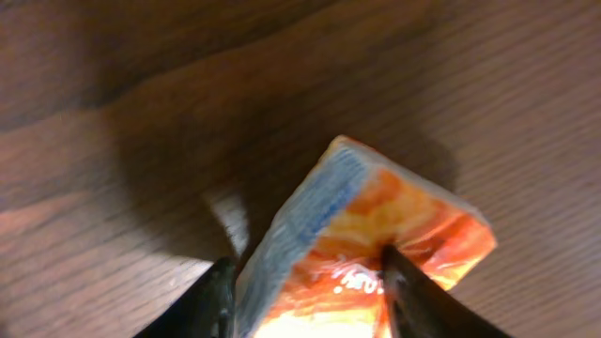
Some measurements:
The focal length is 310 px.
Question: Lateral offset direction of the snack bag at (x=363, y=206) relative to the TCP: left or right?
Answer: Right.

